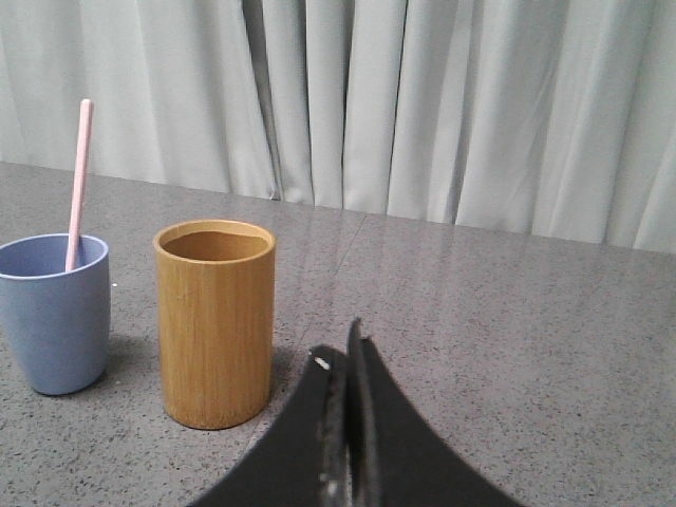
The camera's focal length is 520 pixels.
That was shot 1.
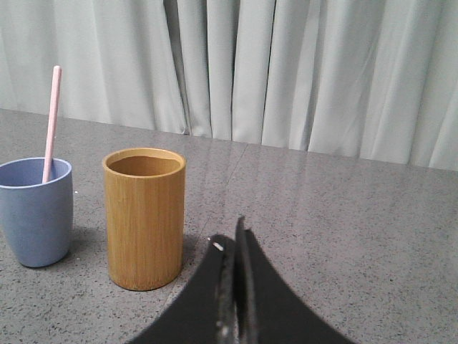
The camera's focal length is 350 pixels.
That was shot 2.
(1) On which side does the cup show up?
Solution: Left
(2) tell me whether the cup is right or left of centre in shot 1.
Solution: Left
